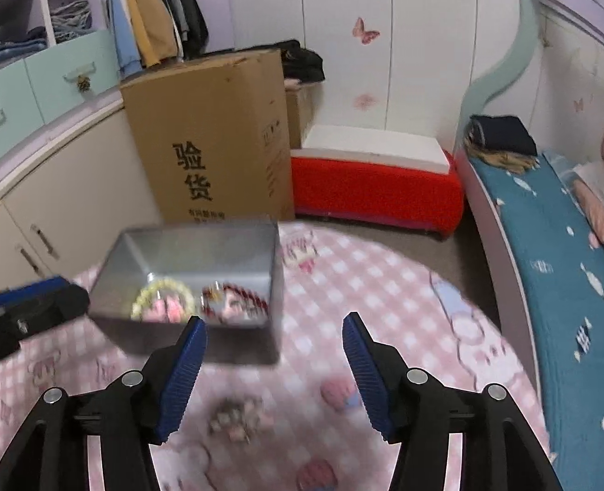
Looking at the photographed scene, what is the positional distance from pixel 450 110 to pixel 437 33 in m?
0.392

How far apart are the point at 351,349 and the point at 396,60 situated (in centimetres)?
139.1

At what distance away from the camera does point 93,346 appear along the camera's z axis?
0.209 meters

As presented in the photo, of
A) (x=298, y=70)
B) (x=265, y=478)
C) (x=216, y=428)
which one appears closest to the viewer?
(x=265, y=478)

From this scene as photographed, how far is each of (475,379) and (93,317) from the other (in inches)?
11.76

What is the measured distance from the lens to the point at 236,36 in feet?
3.644

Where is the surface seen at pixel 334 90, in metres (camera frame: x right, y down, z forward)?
(0.174, -0.755, 1.258)

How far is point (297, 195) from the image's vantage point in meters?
1.287

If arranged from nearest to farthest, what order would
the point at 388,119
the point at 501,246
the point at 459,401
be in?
the point at 459,401, the point at 501,246, the point at 388,119

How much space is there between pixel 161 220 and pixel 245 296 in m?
0.983

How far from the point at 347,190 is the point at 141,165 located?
83.8 cm

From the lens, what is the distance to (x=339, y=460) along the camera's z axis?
152 mm

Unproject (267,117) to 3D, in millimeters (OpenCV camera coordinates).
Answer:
(-95, -388, 802)

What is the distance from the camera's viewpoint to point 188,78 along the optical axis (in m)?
0.625

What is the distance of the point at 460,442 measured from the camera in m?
0.150

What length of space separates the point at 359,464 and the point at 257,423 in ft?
0.255

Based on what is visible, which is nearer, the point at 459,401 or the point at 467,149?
the point at 459,401

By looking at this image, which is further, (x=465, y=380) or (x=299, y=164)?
(x=299, y=164)

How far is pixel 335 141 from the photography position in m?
1.225

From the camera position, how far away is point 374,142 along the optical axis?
1.216 metres

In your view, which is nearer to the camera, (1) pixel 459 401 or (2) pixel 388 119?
(1) pixel 459 401

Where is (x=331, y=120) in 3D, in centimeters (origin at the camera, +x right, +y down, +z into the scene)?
(16.4, -63.9, 137.3)

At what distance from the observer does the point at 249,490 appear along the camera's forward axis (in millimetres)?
136
